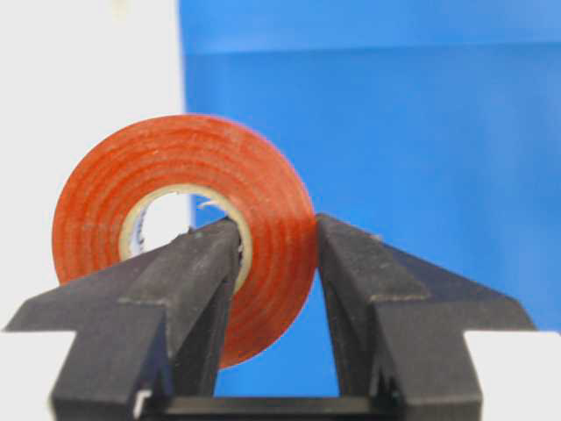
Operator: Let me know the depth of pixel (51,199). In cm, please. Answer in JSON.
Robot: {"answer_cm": 29.4}
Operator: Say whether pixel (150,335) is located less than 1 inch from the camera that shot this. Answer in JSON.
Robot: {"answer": false}
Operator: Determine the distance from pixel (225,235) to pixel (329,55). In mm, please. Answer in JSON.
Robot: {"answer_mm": 185}
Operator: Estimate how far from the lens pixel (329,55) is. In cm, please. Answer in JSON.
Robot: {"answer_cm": 29.6}
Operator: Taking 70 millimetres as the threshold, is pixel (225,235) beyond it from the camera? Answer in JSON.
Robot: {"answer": true}
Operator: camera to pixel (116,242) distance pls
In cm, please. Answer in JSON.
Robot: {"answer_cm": 14.5}
